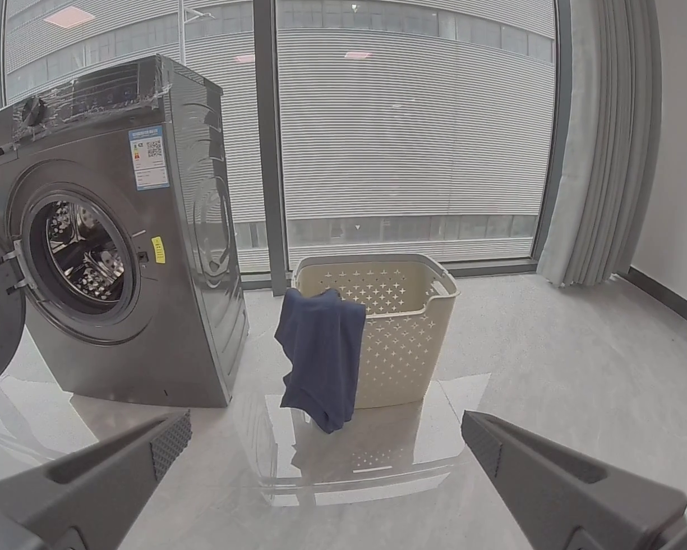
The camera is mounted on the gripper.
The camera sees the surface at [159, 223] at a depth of 47.5cm.
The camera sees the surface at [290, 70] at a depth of 101.9cm.
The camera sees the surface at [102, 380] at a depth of 63.4cm.
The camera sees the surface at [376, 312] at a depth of 89.1cm.
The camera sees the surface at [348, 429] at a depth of 69.3cm.
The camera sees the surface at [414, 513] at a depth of 49.8cm.
